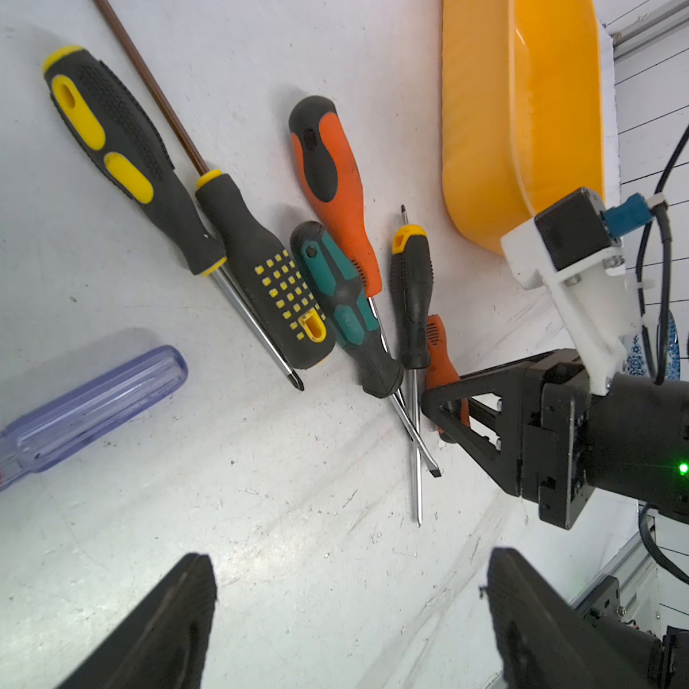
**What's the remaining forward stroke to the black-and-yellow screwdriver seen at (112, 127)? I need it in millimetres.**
92 mm

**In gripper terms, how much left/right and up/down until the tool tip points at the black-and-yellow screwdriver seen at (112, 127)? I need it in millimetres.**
left: 79 mm, up: 91 mm

